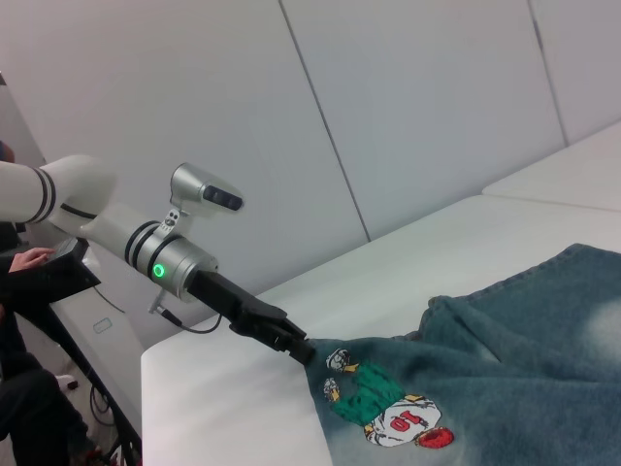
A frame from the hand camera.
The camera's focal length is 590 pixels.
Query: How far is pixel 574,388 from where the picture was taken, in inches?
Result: It's 15.8 in away.
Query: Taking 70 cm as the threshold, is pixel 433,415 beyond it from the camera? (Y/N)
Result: N.
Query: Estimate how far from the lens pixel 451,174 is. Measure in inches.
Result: Estimated at 38.4 in.
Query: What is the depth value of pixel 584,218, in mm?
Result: That's 712 mm.
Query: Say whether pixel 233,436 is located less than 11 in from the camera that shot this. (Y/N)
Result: N.
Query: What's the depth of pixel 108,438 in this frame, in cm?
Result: Approximately 191.6 cm.
